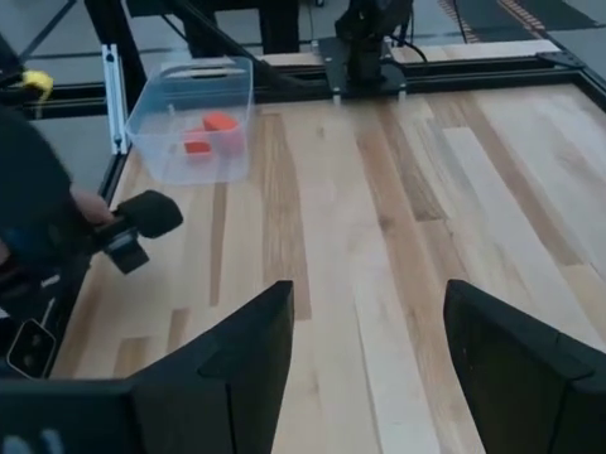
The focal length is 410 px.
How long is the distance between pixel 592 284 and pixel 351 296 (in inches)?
9.96

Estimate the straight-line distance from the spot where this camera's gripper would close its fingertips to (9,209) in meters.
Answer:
0.23

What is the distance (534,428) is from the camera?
6.5cm

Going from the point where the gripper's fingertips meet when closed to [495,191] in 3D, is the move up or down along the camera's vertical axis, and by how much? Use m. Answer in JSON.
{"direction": "up", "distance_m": 0.066}

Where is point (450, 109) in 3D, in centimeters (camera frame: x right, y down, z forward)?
(24.3, -19.5, 65.8)

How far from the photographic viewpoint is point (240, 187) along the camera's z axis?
55.1 centimetres

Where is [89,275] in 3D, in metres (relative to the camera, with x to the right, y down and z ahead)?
(-0.232, 0.053, 0.459)

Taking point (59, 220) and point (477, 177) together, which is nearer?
point (59, 220)

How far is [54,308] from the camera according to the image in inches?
15.74

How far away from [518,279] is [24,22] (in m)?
4.58

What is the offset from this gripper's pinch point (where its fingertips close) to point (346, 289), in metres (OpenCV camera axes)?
(0.028, 0.045, 0.313)

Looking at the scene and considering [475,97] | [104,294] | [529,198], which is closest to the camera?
[104,294]

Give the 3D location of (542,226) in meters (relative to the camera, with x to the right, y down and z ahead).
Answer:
(0.284, -0.001, 0.463)

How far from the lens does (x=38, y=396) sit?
0.04m

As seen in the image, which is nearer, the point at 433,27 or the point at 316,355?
the point at 316,355

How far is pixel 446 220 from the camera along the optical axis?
48.0 centimetres

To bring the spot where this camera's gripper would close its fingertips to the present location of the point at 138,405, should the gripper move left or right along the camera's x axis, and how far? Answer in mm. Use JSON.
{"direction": "left", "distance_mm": 33}

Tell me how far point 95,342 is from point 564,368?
413 millimetres

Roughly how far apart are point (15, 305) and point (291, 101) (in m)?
0.51

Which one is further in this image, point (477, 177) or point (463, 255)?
point (477, 177)

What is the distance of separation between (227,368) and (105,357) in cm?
36.9

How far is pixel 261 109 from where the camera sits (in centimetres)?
68.9

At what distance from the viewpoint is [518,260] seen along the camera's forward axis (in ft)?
1.41

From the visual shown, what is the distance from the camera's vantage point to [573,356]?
6.3 centimetres

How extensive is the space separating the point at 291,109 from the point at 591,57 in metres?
3.31

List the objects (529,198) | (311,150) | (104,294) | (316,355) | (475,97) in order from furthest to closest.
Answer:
(475,97), (311,150), (529,198), (104,294), (316,355)

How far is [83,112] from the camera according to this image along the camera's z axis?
2.316ft
